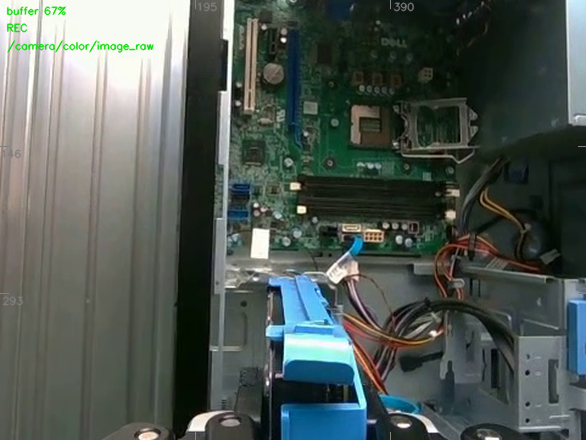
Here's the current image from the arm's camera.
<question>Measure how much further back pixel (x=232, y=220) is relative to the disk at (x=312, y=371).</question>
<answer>About 31.0 centimeters.</answer>
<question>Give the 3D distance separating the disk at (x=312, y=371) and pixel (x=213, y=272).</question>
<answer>Looks like 16.6 centimeters.</answer>
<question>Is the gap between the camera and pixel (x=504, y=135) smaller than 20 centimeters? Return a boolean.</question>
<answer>false</answer>
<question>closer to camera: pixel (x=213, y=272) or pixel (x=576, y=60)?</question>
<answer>The nearer one is pixel (x=213, y=272).</answer>
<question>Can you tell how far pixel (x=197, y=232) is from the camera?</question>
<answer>That's 27.2 centimeters.</answer>
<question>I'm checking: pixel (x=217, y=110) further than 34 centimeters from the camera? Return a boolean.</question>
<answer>false</answer>
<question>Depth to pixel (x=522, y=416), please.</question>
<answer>That's 31.6 centimeters.</answer>
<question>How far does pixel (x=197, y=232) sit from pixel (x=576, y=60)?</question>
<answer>roughly 28.5 centimeters</answer>
